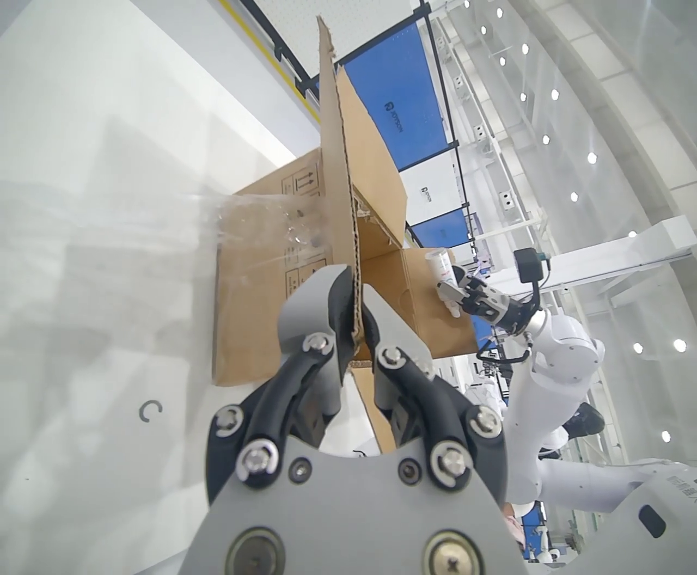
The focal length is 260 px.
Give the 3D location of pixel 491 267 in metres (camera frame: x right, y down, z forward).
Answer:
(3.085, -0.458, 5.864)

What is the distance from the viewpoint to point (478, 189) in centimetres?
600.7

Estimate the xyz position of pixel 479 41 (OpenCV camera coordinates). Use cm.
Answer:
(307.9, -616.5, 606.4)

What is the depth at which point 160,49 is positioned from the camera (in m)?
0.313

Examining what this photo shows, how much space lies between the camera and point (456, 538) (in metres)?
0.048

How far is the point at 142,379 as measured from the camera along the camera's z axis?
0.223 m

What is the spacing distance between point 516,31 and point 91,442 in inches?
330.09

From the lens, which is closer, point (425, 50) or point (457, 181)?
point (425, 50)

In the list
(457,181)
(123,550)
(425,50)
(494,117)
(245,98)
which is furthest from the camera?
(494,117)

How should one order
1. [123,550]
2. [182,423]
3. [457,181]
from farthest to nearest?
[457,181], [182,423], [123,550]

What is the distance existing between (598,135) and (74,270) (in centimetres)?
657.3

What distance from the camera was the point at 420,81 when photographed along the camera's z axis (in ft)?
7.429

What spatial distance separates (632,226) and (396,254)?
19.151ft

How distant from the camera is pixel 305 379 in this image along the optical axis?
81 mm

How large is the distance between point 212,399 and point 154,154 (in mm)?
282

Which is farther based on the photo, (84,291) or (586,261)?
(586,261)

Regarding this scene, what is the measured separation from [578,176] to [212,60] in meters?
6.391

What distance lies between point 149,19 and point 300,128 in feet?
6.487

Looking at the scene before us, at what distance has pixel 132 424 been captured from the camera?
8.13 inches

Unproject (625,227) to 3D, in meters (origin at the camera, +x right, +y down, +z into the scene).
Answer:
(4.648, -1.033, 4.157)

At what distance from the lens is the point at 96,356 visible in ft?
0.652

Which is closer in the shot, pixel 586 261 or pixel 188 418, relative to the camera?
pixel 188 418

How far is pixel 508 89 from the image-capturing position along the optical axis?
5.957 m
